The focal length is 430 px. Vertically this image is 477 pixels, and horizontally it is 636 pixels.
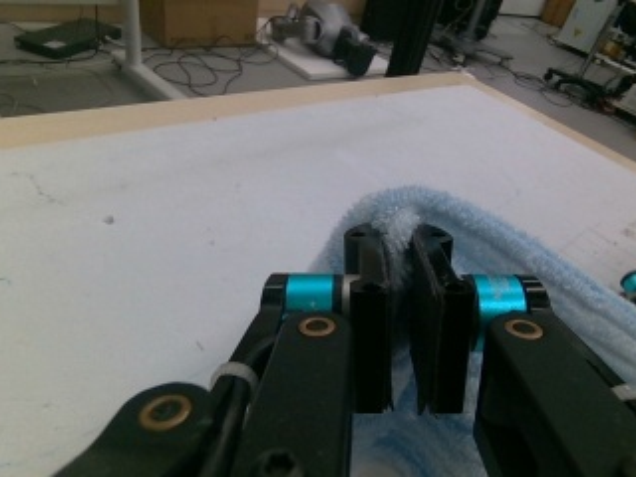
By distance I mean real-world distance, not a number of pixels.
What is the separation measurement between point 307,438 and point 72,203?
258mm

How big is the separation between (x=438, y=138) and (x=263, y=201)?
223 millimetres

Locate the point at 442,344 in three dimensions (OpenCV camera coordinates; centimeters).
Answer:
(2.4, 2.0, 8.1)

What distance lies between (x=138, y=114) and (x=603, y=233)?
0.406 meters

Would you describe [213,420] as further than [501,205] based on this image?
No

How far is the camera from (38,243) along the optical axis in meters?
0.233

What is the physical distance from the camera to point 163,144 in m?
0.327

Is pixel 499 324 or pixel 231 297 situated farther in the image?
pixel 231 297

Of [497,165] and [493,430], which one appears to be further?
[497,165]

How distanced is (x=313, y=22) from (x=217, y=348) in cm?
246.0

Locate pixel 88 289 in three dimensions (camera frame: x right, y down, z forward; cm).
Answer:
(-11.0, 2.5, 21.7)

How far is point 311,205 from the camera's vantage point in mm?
301

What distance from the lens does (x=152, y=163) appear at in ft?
1.001

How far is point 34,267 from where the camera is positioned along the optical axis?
22.1 centimetres

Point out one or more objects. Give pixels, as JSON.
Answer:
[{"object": "pale blue towel", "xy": [527, 259]}]

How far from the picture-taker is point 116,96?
1693 mm

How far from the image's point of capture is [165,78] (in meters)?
1.895

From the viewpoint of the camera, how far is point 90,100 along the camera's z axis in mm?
1637
